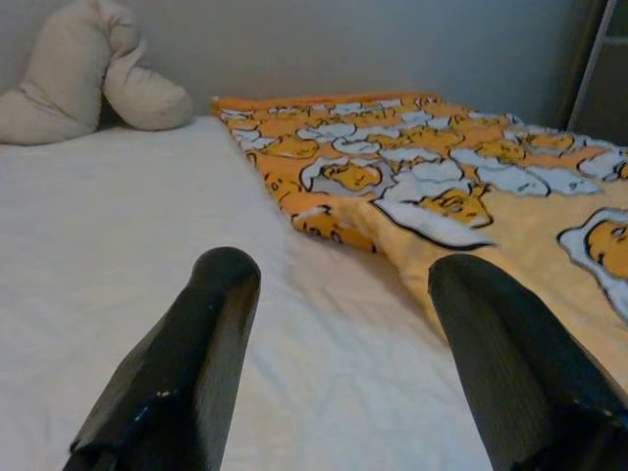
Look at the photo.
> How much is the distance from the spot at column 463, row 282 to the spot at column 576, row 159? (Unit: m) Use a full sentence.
The real-world distance between the spot at column 463, row 282 and the spot at column 576, row 159 is approximately 0.845 m.
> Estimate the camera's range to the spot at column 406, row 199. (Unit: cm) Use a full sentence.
Along the camera's viewing axis, the spot at column 406, row 199 is 61.0 cm out.
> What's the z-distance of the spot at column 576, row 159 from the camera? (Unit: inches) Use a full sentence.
From the lens, the spot at column 576, row 159 is about 30.5 in away.
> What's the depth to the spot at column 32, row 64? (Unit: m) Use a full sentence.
From the viewpoint of this photo, the spot at column 32, row 64 is 0.909 m away.
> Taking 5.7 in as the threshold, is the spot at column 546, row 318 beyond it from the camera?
no
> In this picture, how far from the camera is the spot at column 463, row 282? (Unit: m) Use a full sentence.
Looking through the camera, the spot at column 463, row 282 is about 0.091 m away.
